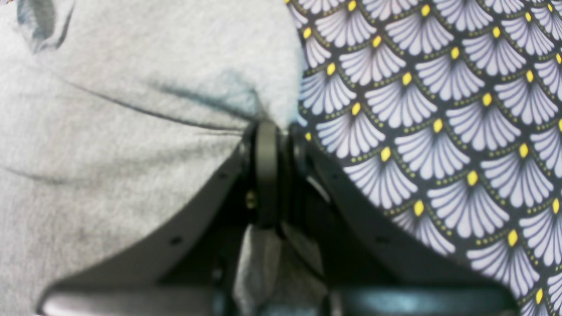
pixel (268, 164) vs pixel (520, 99) nearer = pixel (268, 164)
farther of pixel (71, 59) and pixel (282, 116) = pixel (71, 59)
depth at the grey T-shirt located at (109, 131) = 13.2 cm
pixel (34, 245) depth (from camera) = 12.3 cm
pixel (552, 157) range from camera = 10.7 cm
